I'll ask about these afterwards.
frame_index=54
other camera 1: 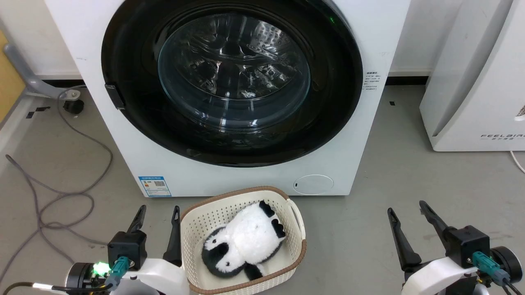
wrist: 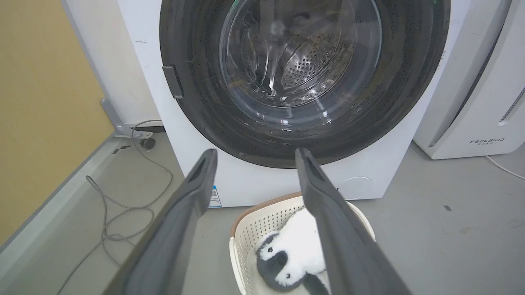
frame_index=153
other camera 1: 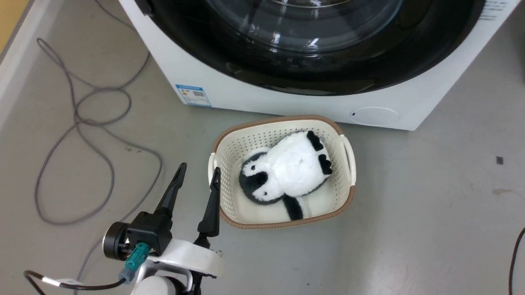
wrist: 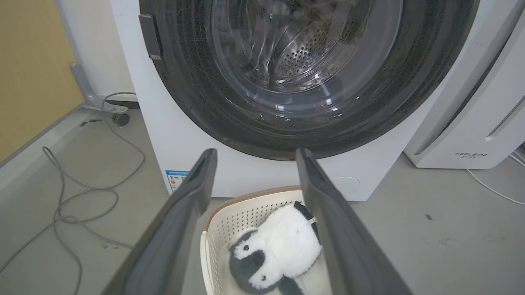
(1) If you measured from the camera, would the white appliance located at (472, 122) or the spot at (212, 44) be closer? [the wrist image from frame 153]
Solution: The spot at (212, 44) is closer.
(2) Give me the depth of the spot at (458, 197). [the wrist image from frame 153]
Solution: It's 692 millimeters away.
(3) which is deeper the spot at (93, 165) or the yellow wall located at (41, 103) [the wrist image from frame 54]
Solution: I think the spot at (93, 165).
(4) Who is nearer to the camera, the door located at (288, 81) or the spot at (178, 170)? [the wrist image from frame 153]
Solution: The door located at (288, 81) sits closer.
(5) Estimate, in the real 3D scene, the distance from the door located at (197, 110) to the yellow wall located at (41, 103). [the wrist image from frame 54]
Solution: About 700 millimeters.
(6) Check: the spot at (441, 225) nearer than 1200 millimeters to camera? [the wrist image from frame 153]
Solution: yes
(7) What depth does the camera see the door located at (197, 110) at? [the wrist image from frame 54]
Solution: It's 405 millimeters away.
